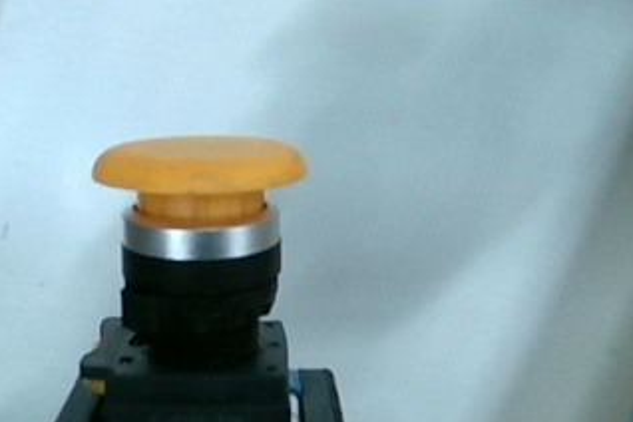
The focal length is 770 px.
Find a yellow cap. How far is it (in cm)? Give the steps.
Position in the image: (192, 180)
Edge pixels: (104, 184), (301, 177)
Span in pixels = √((301 - 104)² + (184 - 177)²) = 197 px
Physical span ≈ 3.6 cm
Distance = focal length · physical span / span in pixels = 770 · 3.6 / 197 = 14.1 cm
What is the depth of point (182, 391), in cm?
13.4
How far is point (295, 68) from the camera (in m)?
0.197
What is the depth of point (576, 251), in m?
0.207
